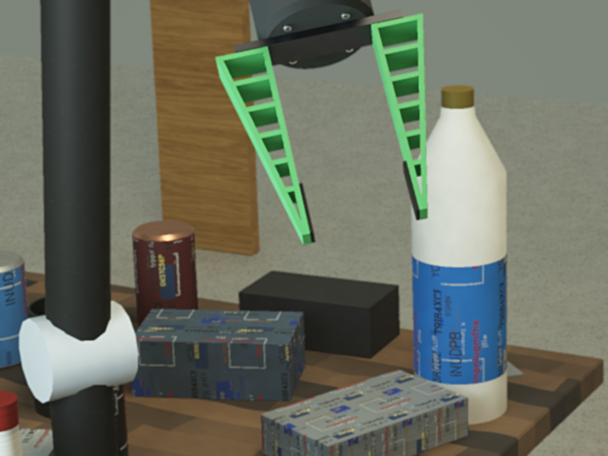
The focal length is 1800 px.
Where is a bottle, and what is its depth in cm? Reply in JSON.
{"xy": [462, 262], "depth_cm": 163.6}
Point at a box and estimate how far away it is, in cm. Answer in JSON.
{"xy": [219, 354], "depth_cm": 174.8}
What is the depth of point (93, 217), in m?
1.322
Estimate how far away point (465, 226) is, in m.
1.626
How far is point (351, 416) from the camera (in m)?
1.604
